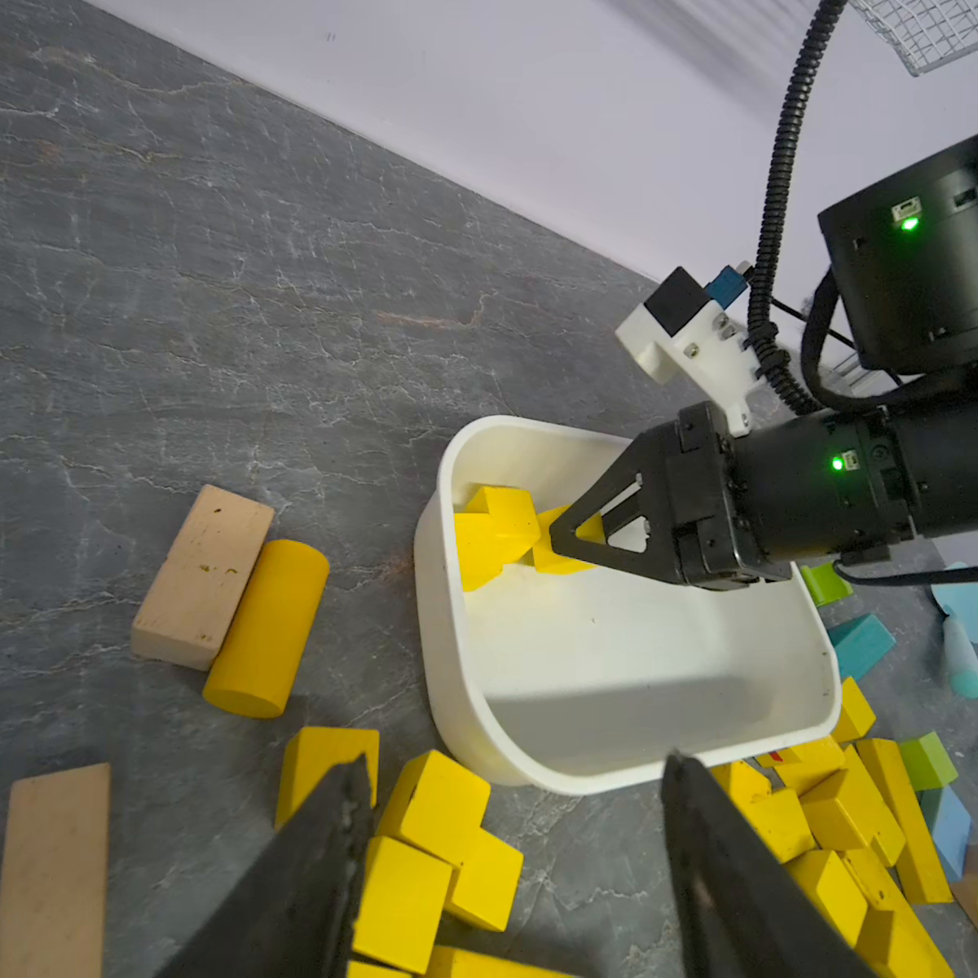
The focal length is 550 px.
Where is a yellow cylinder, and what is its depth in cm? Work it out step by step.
Location: (270, 626)
Edges: (234, 616), (306, 642)
Span in the image = √((306 − 234)² + (642 − 616)²) = 77 px
Physical span ≈ 2.9 cm
Depth = focal length × physical span / span in the image = 550 × 2.9 / 77 = 20.7 cm
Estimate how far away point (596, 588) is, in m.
0.342
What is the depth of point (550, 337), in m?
0.462
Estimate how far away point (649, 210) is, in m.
0.585
